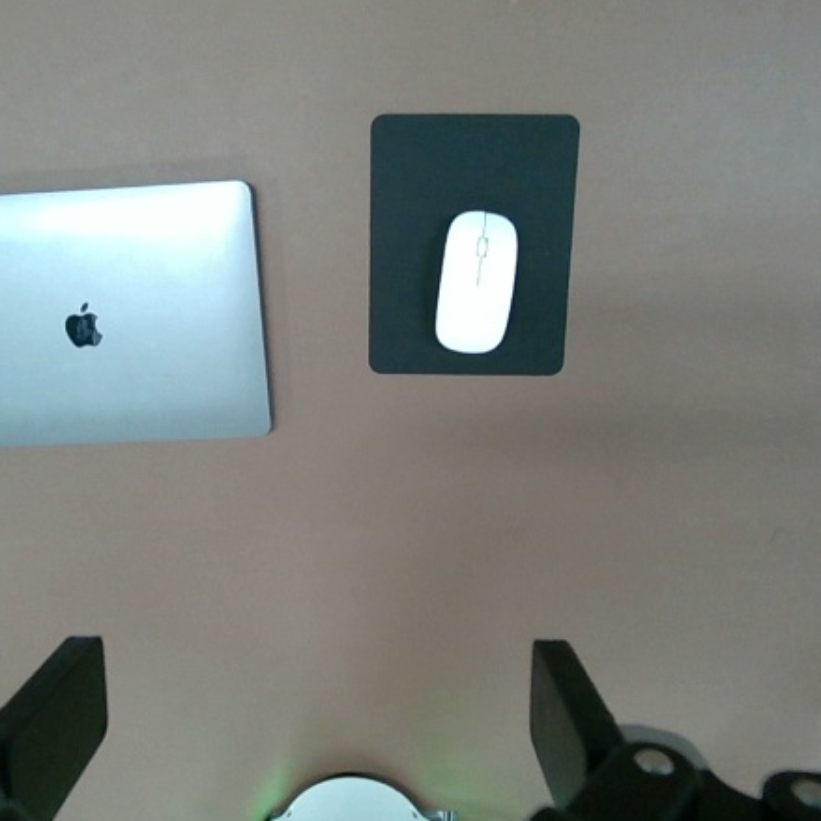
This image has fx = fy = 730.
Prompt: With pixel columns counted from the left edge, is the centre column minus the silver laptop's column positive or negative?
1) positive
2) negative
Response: 1) positive

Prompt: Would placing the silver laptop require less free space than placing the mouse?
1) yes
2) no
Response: 2) no

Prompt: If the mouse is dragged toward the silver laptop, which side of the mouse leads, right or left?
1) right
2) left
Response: 2) left

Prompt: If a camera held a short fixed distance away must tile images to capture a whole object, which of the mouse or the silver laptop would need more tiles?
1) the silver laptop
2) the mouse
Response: 1) the silver laptop

